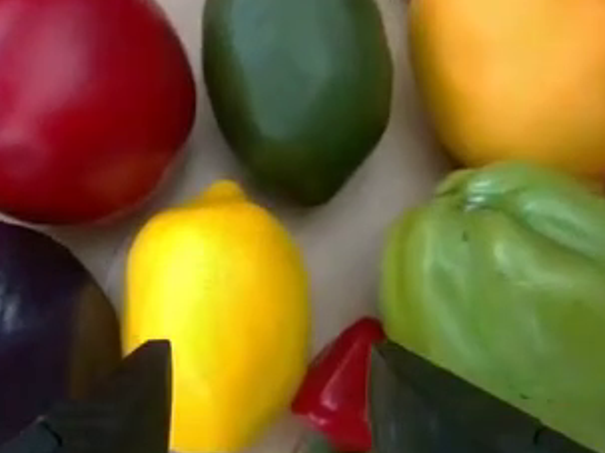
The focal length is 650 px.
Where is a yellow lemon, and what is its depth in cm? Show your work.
Location: (216, 312)
Opposite edges: (167, 210), (272, 424)
Span in pixels = √((272 - 167)² + (424 - 210)²) = 238 px
Real span ≈ 6.0 cm
Depth = focal length · real span / span in pixels = 650 · 6.0 / 238 = 16.4 cm
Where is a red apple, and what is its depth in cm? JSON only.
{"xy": [58, 84], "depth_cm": 15.0}
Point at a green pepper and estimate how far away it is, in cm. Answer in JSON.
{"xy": [554, 306], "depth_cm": 12.8}
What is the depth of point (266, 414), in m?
0.162
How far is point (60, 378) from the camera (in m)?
0.155
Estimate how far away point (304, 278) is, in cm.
16.9
